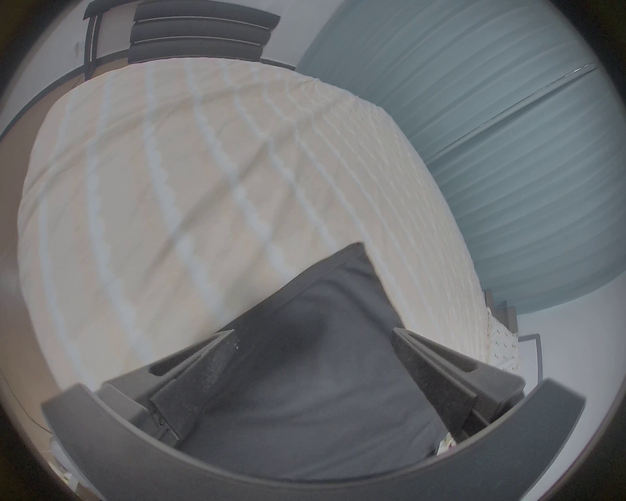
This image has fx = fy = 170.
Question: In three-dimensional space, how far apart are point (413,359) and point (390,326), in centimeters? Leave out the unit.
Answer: 18.3

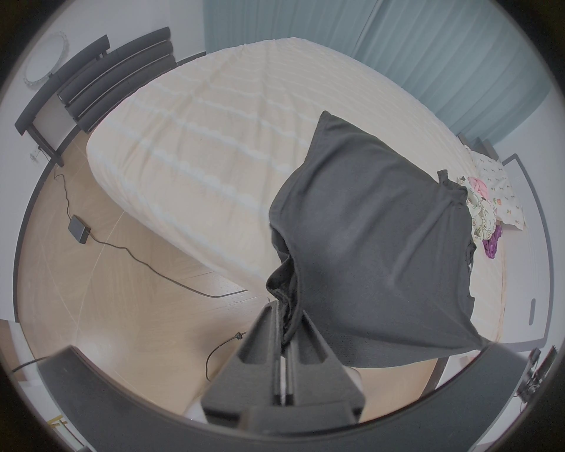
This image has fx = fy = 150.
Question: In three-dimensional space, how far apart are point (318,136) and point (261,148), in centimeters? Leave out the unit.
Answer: 11.3

